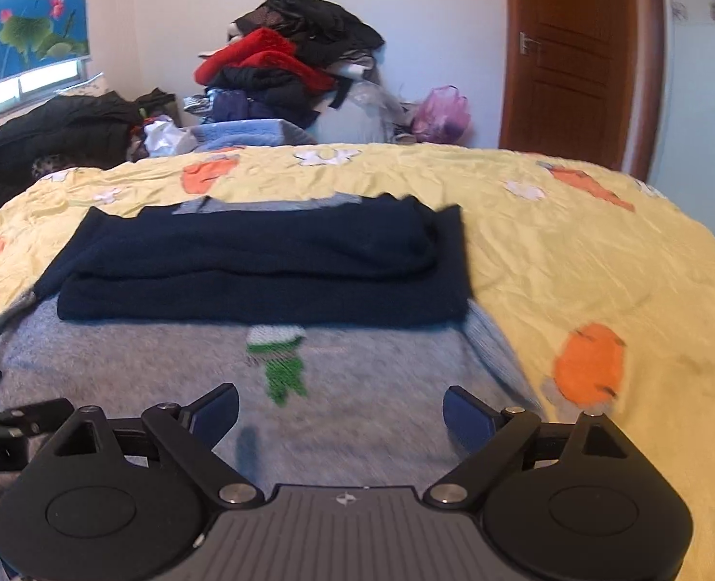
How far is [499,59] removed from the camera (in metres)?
1.688

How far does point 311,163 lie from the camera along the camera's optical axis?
1.624 feet

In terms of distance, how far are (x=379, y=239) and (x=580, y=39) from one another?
2.312 metres

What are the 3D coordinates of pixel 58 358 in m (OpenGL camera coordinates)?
(-0.204, -0.045, -0.179)

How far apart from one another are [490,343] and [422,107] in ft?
6.198

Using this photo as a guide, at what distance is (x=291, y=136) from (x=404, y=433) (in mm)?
787

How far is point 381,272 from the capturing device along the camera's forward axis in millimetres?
239

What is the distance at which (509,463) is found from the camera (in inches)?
2.58

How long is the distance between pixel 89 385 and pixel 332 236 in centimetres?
19.9

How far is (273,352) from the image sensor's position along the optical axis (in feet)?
0.638

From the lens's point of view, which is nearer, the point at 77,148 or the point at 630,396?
the point at 630,396

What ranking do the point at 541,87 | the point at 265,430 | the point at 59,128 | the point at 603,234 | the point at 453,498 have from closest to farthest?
the point at 453,498 → the point at 265,430 → the point at 603,234 → the point at 59,128 → the point at 541,87

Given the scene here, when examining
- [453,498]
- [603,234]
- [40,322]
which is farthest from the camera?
[603,234]

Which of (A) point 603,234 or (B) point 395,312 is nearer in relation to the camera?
(B) point 395,312

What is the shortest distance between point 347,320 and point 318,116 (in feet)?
5.299

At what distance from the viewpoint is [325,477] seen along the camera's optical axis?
0.134 metres

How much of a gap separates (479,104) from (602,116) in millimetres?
830

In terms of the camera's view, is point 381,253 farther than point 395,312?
Yes

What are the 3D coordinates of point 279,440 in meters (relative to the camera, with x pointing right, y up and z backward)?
(-0.035, -0.067, -0.149)

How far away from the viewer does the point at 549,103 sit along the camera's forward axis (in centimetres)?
172.8

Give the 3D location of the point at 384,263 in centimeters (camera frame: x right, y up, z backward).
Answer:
(1.8, 1.8, -24.3)

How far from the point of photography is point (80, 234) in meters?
0.298

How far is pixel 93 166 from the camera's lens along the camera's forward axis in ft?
2.101
